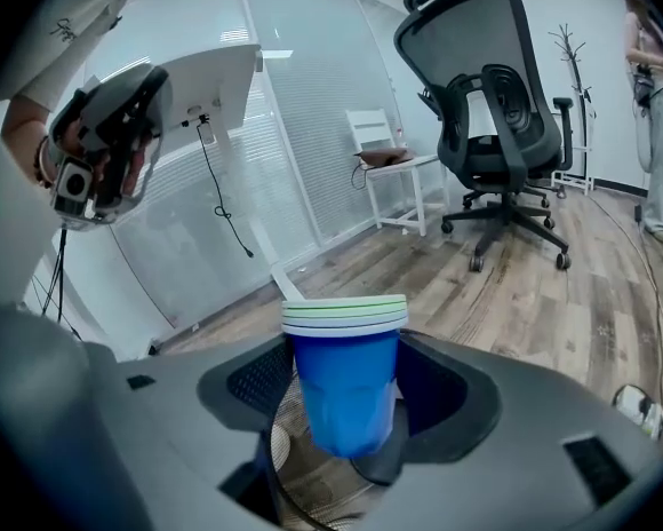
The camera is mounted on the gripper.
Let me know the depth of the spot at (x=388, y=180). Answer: 51.5 inches
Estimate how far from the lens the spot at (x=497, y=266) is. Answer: 20.7 inches
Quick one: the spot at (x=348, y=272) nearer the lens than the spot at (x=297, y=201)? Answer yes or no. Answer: Yes
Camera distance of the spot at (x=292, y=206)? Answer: 39.4 inches
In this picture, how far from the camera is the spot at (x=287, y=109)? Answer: 30.2 inches
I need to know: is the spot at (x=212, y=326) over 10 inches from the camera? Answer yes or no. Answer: Yes
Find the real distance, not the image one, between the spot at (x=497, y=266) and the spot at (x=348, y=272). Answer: 27.0 inches
